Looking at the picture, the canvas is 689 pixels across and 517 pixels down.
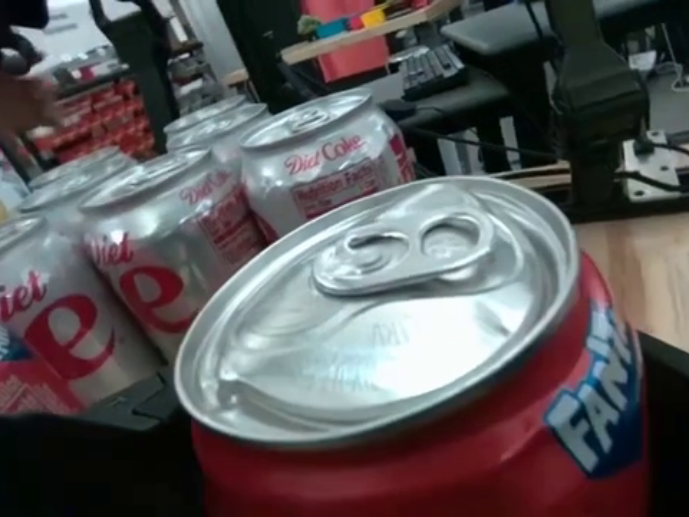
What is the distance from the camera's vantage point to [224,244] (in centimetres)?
17.8

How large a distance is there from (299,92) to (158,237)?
0.444 metres

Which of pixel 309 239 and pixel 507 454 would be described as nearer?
pixel 507 454

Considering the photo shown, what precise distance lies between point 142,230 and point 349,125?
8.0 centimetres

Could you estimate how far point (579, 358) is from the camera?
0.201 feet

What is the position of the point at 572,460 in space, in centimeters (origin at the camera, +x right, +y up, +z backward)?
(2.9, -2.6, -5.7)

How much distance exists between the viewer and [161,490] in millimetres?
66

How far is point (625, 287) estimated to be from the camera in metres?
0.408

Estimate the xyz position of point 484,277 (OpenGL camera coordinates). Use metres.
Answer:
(0.023, -0.003, -0.073)

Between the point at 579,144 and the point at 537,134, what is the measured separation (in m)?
0.469

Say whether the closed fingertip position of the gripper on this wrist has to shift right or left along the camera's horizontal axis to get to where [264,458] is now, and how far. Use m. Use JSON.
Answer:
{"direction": "left", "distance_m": 0.032}

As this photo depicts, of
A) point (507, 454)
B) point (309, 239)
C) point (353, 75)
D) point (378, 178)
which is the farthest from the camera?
point (353, 75)

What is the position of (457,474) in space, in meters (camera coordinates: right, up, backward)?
(0.014, -0.027, -0.056)

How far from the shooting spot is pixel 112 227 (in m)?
0.170

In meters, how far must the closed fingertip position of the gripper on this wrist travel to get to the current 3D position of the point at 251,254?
0.099

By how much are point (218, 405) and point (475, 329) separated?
39mm

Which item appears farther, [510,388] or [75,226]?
[75,226]

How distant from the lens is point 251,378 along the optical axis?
7.2cm

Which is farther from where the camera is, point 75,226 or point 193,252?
point 75,226

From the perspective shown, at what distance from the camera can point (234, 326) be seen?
0.084m

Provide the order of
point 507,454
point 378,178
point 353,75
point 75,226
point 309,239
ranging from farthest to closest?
point 353,75 → point 75,226 → point 378,178 → point 309,239 → point 507,454

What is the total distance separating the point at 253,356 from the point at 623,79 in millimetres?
516

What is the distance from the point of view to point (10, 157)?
6.672ft

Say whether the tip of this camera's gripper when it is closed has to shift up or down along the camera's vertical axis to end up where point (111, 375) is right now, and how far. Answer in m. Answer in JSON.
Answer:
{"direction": "down", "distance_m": 0.027}

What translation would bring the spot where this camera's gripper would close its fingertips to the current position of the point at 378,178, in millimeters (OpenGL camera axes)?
(-9, 47, -54)

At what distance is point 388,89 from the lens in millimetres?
1153
